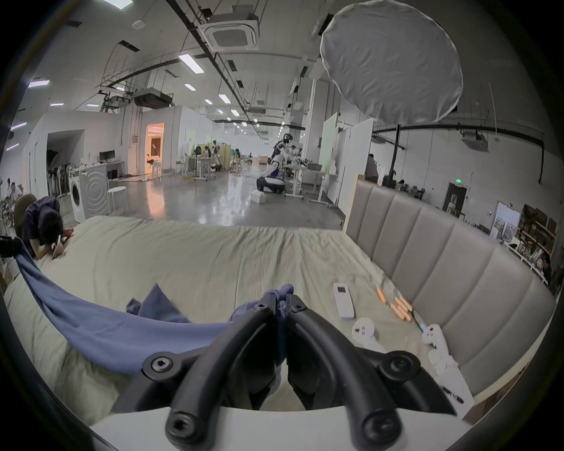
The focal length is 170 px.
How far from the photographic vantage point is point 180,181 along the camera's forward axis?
446.6 cm

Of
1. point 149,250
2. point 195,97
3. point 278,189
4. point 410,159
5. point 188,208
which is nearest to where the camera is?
point 149,250

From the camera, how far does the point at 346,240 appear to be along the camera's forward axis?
89.8cm

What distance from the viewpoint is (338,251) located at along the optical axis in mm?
792

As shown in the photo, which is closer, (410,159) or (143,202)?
(143,202)

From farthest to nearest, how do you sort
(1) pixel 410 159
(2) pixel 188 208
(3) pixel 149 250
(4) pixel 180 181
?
1. (1) pixel 410 159
2. (4) pixel 180 181
3. (2) pixel 188 208
4. (3) pixel 149 250

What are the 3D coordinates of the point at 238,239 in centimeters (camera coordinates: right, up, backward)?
(-21.6, -6.7, -79.3)

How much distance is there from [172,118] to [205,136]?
5.502ft

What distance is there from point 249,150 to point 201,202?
4319 millimetres

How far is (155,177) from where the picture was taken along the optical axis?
15.732 feet

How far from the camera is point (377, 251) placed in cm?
68.8

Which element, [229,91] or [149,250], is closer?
[149,250]

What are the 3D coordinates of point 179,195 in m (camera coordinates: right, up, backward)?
(-2.298, 0.680, -3.246)

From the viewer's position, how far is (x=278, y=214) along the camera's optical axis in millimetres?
2671

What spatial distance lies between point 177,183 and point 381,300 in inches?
207.82

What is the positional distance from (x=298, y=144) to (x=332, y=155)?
3.33 meters

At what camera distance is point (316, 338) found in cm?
6.2

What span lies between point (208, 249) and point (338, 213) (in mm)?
2946

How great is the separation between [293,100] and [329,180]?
4.42m

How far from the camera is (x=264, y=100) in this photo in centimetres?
594.4

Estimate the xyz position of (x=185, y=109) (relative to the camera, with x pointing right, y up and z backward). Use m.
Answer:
(-4.000, 4.798, -4.999)

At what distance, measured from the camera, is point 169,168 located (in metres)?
5.62

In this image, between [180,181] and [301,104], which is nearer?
[180,181]
